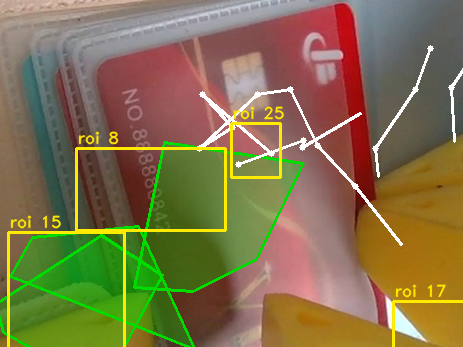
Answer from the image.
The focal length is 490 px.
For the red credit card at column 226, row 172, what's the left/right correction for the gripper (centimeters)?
0.4 cm right
